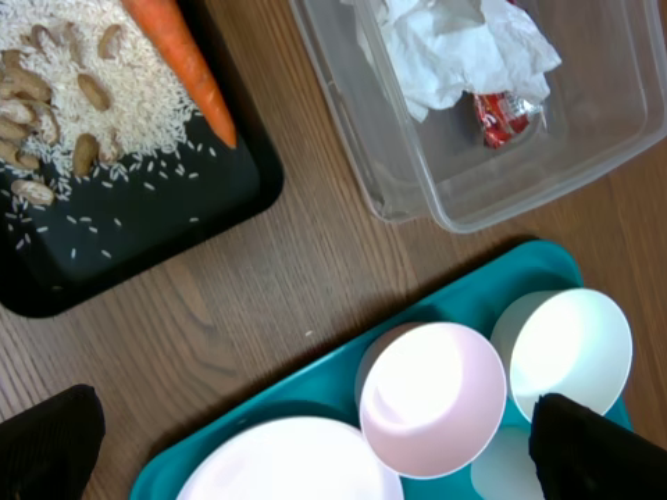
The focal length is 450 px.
Could you estimate how far the shallow black rectangular tray at (x=40, y=282) is from the fingertips of the gripper?
=> 0.273 m.
Could you estimate how far the orange carrot at (x=182, y=56) is from the fingertips of the gripper?
=> 0.258 m.
